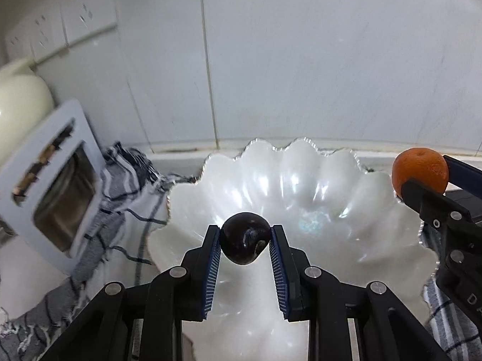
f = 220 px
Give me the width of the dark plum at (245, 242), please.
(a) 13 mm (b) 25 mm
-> (b) 25 mm
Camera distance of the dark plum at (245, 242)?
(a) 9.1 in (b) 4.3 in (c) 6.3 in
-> (b) 4.3 in
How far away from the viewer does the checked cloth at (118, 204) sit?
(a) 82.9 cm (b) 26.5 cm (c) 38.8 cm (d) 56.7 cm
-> (b) 26.5 cm
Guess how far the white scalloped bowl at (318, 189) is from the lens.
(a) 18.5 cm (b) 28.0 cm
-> (b) 28.0 cm
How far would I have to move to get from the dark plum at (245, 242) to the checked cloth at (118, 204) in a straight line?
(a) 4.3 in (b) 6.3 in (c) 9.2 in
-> (c) 9.2 in
